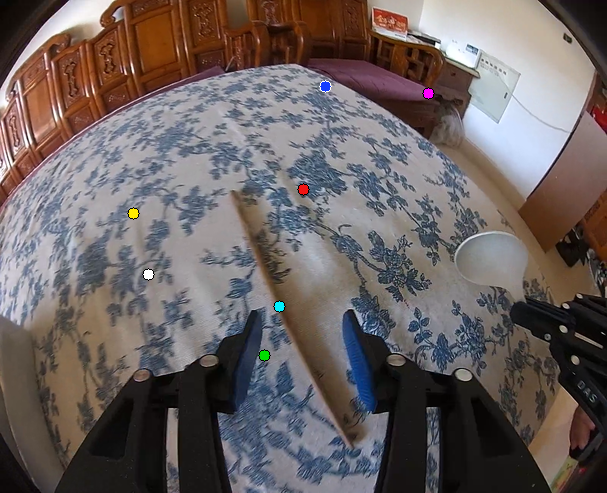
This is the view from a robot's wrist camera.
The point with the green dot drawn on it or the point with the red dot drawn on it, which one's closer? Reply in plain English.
Looks like the point with the green dot drawn on it.
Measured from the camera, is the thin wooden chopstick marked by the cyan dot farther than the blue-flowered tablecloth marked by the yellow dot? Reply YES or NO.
NO.
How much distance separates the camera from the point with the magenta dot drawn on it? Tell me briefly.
Looks like 69.8 cm.
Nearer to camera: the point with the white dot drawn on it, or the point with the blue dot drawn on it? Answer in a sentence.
The point with the white dot drawn on it is nearer.
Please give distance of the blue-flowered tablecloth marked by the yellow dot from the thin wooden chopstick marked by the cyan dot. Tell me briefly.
17.1 cm or so.
